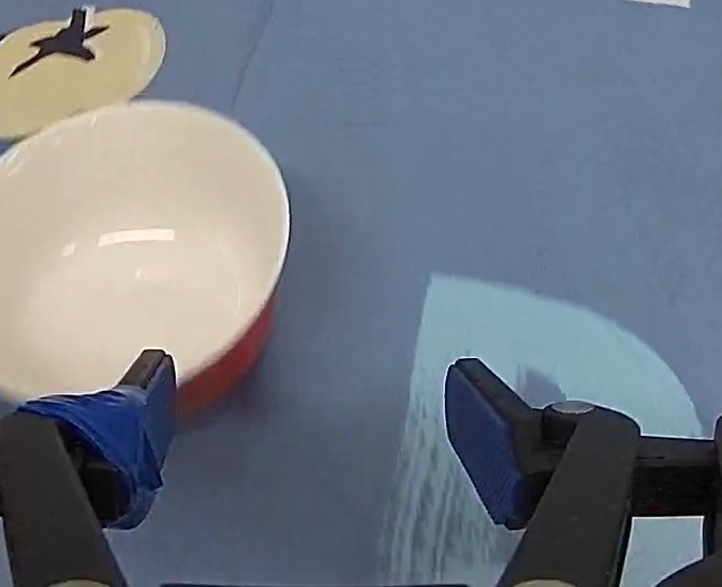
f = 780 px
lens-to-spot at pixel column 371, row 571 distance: 21 centimetres
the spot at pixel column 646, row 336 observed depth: 25 centimetres
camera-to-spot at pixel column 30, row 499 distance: 7 centimetres
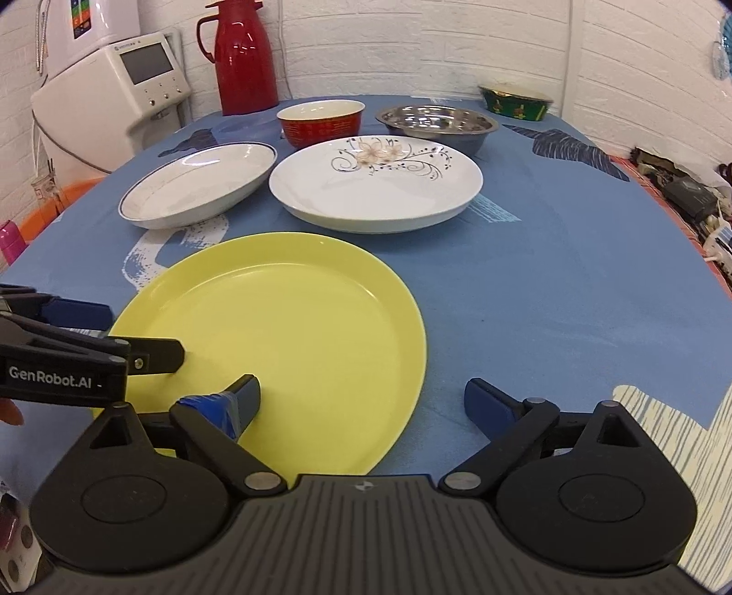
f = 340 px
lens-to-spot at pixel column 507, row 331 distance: 18 centimetres
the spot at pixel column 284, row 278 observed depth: 22 centimetres
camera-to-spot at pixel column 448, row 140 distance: 32 centimetres
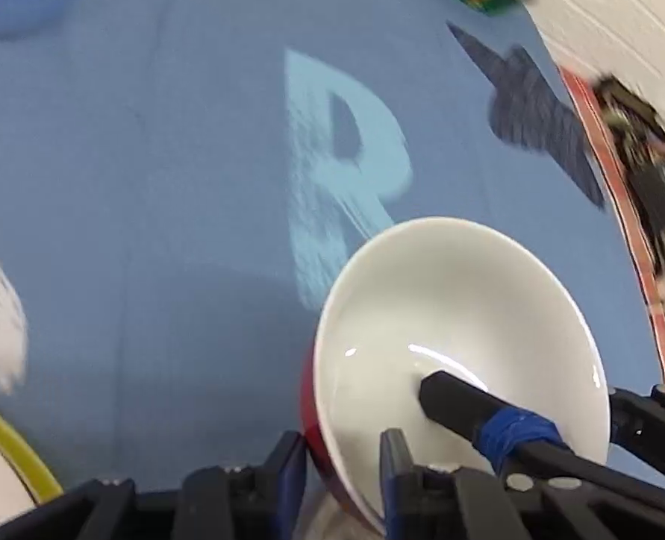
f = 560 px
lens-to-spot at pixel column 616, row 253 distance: 48 centimetres
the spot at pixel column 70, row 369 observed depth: 22 centimetres
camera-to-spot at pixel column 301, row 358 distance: 27 centimetres
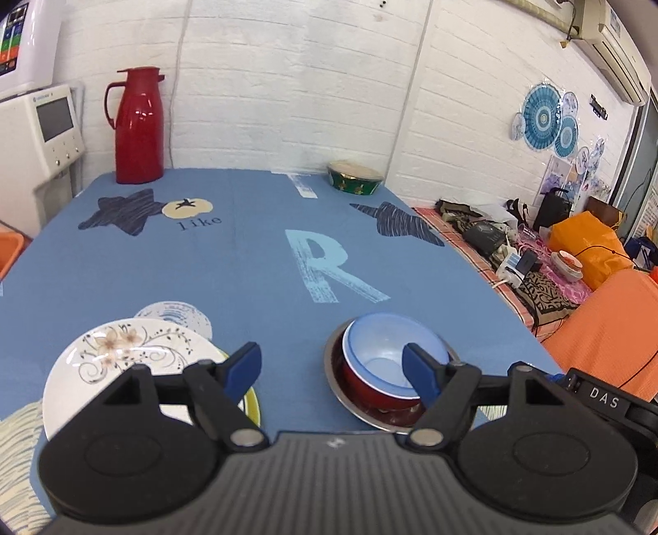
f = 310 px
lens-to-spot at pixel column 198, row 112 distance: 68 centimetres
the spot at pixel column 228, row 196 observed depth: 63 centimetres
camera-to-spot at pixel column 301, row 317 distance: 37 centimetres
